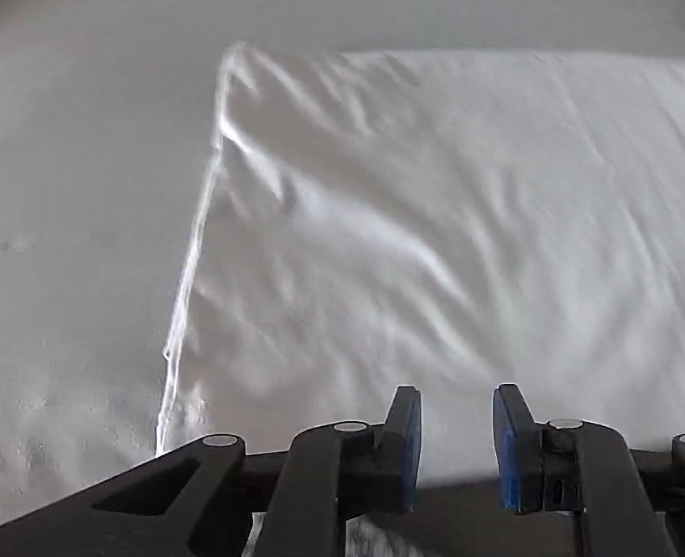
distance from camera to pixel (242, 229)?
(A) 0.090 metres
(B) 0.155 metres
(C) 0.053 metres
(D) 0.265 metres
(D)
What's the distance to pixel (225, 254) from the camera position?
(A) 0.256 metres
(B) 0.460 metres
(A)
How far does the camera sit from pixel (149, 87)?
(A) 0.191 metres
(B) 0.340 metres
(B)
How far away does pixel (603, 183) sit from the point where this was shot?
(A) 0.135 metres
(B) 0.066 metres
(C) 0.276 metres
(C)
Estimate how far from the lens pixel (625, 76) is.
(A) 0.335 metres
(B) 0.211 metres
(A)
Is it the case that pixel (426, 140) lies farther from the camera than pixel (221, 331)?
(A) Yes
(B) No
(A)
